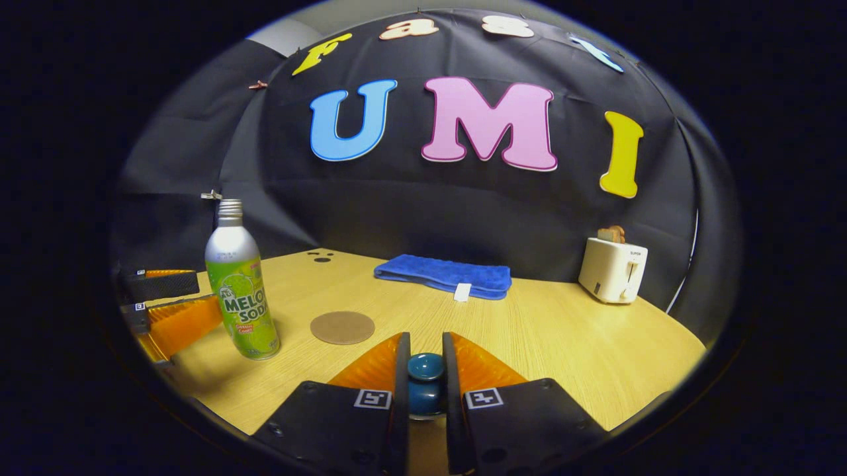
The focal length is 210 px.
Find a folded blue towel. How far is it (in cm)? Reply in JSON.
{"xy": [443, 274], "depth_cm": 57.8}
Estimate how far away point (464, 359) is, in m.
0.101
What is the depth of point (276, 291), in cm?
37.9
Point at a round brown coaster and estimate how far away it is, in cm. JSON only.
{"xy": [342, 327], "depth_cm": 28.5}
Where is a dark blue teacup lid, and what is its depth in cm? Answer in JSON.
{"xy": [425, 390], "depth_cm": 8.4}
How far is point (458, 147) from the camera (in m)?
0.565
